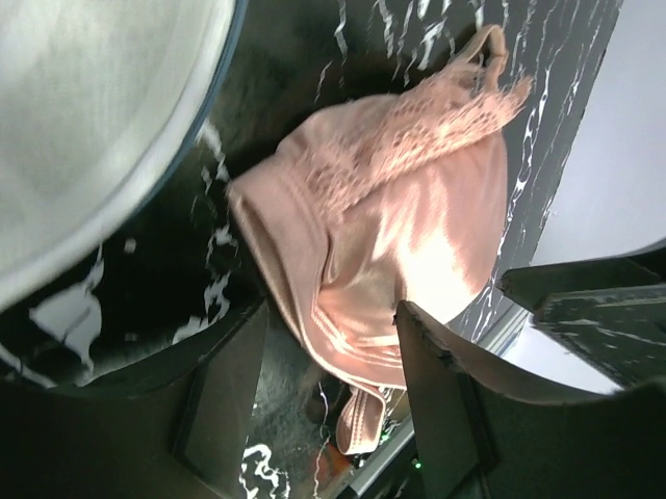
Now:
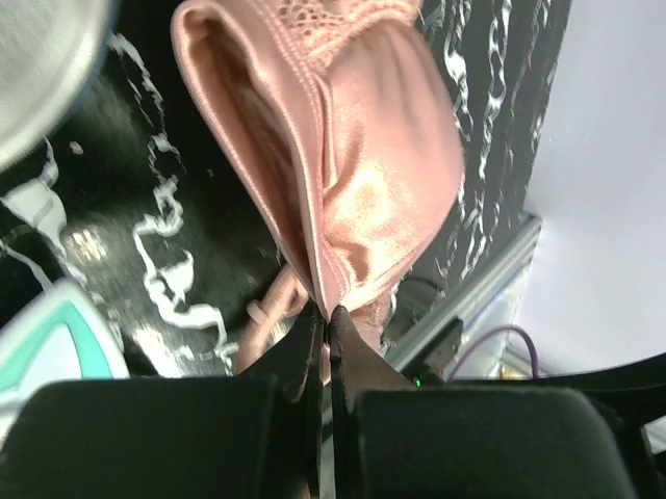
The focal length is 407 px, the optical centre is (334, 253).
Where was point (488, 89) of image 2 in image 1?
[517, 174]
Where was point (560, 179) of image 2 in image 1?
[557, 254]
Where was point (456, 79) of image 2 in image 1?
hidden
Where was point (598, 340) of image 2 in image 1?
hidden
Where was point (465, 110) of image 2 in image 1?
hidden
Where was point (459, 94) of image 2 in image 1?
hidden
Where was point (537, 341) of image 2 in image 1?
hidden
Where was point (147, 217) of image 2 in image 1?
[191, 318]
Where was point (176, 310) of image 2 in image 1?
hidden
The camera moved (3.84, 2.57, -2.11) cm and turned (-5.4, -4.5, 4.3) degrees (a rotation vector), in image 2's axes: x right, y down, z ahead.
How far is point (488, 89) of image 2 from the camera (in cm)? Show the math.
Match in image 1: (517, 174)
Lens distortion: small
Without the rotation = (517, 174) rotated by (5.4, 4.5, -4.3) degrees = (554, 113)
Disparity in x = 554 - 488 = 66 px
Pixels from centre = 554 - 334 = 220 px
Depth = (focal length * move right - pixels from centre * move ahead) / disparity = (407 * 3.84 - 220 * (-2.11)) / 66 = (1562.88 - (-464.2)) / 66 = 2027.08 / 66 = 30.7 cm
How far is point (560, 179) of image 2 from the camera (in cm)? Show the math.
Match in image 1: (557, 254)
Lens distortion: small
Without the rotation = (557, 254) rotated by (5.4, 4.5, -4.3) degrees = (600, 196)
Disparity in x = 600 - 560 = 40 px
Pixels from centre = 600 - 334 = 266 px
Depth = (focal length * move right - pixels from centre * move ahead) / disparity = (407 * 3.84 - 266 * (-2.11)) / 40 = (1562.88 - (-561.26)) / 40 = 2124.14 / 40 = 53.1 cm
